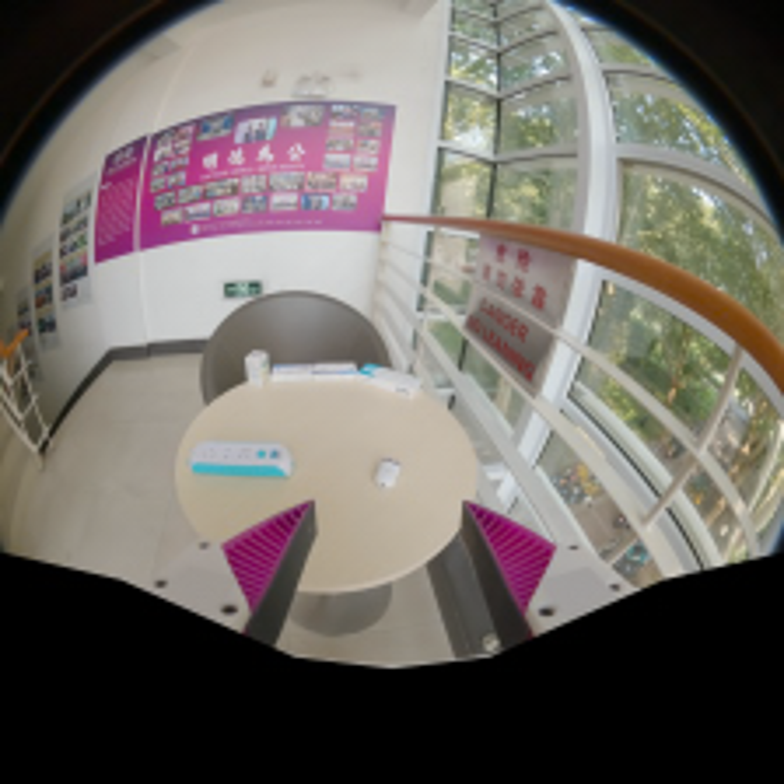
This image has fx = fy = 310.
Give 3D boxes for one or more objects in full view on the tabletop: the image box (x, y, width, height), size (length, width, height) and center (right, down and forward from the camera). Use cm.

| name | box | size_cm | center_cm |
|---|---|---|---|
| small white box | [374, 458, 25, 28] | [3.2, 2.9, 2.9] | [-1.0, 13.9, 50.3] |

